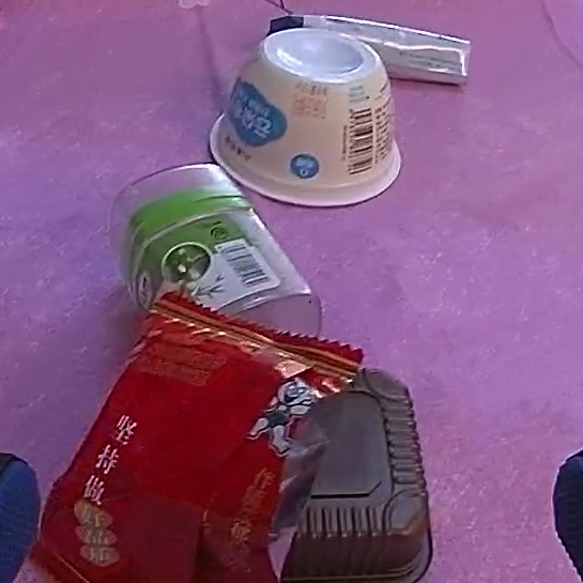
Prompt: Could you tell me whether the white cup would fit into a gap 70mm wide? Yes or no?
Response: No

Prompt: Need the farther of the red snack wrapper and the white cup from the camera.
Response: The white cup

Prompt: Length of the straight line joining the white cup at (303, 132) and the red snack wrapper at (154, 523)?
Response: Approximately 184mm

